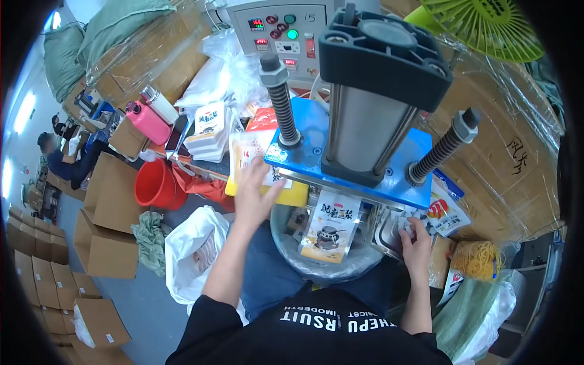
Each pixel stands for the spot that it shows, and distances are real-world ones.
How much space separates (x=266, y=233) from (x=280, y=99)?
1.473 feet

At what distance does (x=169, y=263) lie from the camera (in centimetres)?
62.6

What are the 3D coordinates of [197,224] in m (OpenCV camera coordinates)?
(-0.395, 0.199, 0.735)

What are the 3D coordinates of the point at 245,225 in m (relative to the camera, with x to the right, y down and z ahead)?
(-0.073, 0.082, 0.317)

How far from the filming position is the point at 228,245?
1.016 feet

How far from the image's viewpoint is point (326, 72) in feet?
0.313

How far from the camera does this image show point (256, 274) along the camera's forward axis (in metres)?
0.443

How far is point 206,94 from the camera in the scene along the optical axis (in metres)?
0.605

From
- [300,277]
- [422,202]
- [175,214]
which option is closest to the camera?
[422,202]

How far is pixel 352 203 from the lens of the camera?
0.382m

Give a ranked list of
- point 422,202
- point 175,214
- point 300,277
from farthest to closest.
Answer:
point 175,214 → point 300,277 → point 422,202

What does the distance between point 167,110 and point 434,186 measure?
0.871m

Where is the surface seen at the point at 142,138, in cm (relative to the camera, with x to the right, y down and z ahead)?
(-63.0, -17.6, 61.8)

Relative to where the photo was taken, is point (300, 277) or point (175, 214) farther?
point (175, 214)

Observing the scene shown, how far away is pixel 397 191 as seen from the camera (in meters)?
0.208

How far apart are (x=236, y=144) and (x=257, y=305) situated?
422mm

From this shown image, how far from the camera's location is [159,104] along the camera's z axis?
1.794ft

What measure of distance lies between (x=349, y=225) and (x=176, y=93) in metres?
0.858

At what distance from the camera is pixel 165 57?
0.484 metres

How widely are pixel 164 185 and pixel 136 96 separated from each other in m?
0.685

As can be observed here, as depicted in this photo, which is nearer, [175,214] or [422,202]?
[422,202]

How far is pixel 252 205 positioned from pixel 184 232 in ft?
2.005
